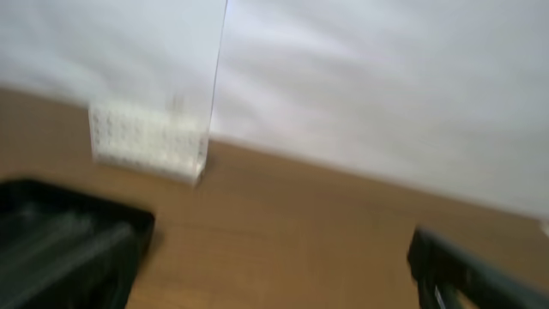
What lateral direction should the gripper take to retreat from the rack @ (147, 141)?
right

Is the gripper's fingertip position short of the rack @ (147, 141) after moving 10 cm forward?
Yes

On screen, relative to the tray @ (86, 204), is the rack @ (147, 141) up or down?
up

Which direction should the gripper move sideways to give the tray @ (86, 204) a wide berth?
right

